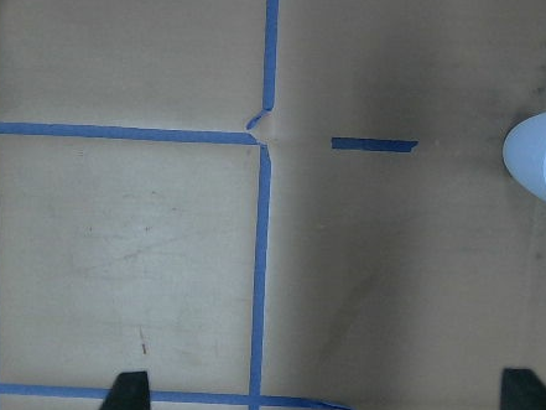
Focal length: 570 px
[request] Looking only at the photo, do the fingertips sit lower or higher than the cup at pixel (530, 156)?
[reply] lower
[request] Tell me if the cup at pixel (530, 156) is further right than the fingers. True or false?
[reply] true
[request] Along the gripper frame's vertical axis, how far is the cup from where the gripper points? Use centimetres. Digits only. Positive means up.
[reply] +3.9
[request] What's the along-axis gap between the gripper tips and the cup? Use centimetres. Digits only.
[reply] 26.9
